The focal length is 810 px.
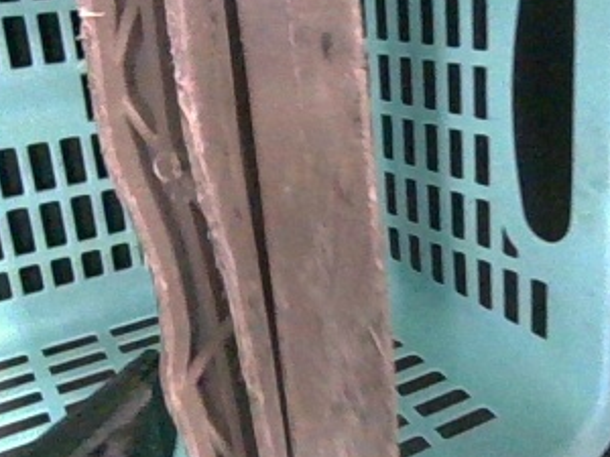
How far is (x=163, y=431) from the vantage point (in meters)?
0.098

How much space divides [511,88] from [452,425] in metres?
0.134

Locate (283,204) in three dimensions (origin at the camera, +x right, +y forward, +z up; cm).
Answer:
(-0.2, 8.9, 0.3)

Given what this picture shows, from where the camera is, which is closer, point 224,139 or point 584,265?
point 224,139

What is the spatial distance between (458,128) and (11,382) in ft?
0.693

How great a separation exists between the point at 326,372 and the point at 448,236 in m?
0.263

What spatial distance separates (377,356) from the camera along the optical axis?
9.7cm

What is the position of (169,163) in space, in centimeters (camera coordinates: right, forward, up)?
(-1.4, 8.7, 0.7)

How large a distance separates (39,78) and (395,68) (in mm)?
149

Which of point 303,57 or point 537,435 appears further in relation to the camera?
point 537,435

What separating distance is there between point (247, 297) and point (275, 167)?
0.048ft

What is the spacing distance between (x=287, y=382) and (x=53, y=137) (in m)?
0.286

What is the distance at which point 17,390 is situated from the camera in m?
0.342

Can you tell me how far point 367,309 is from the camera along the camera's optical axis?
0.312 feet

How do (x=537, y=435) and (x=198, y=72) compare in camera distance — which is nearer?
(x=198, y=72)

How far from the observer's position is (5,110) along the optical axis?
1.125ft

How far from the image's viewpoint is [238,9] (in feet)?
0.270

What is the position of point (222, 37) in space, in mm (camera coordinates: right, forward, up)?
(-8, 83, 19)

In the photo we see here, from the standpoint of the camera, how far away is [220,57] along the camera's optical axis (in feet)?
0.274

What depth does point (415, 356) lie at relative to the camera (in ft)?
1.186

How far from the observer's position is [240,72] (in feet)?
0.278
